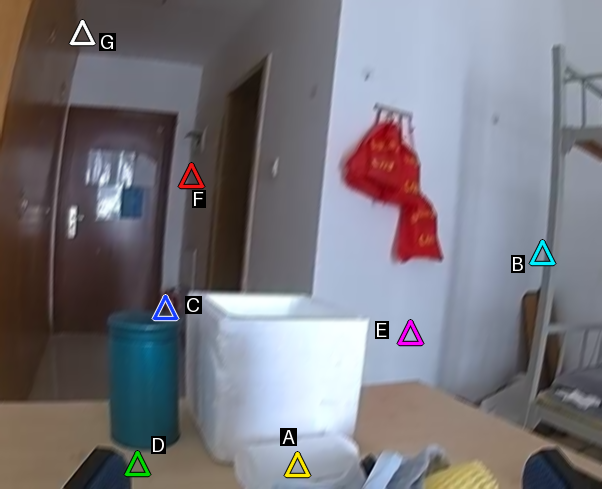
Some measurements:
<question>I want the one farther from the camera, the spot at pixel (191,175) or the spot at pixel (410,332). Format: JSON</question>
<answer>{"answer": "spot at pixel (191,175)"}</answer>
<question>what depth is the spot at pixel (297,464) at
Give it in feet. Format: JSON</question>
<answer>{"answer_ft": 1.4}</answer>
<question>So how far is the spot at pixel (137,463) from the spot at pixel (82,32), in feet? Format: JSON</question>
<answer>{"answer_ft": 12.6}</answer>
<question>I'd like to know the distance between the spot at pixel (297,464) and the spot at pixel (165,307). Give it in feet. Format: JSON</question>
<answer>{"answer_ft": 12.7}</answer>
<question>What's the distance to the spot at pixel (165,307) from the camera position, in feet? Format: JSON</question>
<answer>{"answer_ft": 13.3}</answer>
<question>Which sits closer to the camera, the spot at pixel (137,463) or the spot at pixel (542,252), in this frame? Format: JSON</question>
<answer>{"answer": "spot at pixel (137,463)"}</answer>
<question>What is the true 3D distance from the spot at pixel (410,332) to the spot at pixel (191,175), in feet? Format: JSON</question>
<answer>{"answer_ft": 8.7}</answer>
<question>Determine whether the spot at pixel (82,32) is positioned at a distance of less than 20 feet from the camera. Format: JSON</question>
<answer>{"answer": true}</answer>
